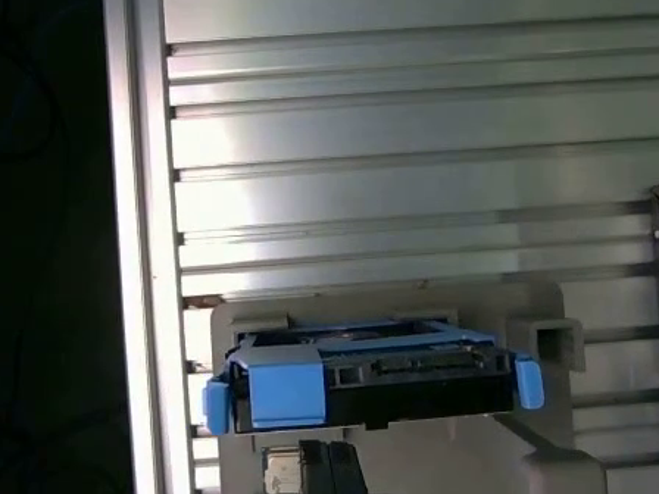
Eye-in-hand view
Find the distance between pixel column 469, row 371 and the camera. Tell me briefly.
It's about 0.212 metres away.

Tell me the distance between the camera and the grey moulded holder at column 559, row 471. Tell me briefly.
It's about 0.223 metres away.

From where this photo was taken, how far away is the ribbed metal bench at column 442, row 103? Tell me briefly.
Maybe 0.372 metres.

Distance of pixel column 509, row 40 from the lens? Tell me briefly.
Around 0.376 metres.

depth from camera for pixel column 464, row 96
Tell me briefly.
It's roughly 0.374 metres from the lens.

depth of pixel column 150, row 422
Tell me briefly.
Its depth is about 0.352 metres.

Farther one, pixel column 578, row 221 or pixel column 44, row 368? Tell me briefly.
That's pixel column 44, row 368.

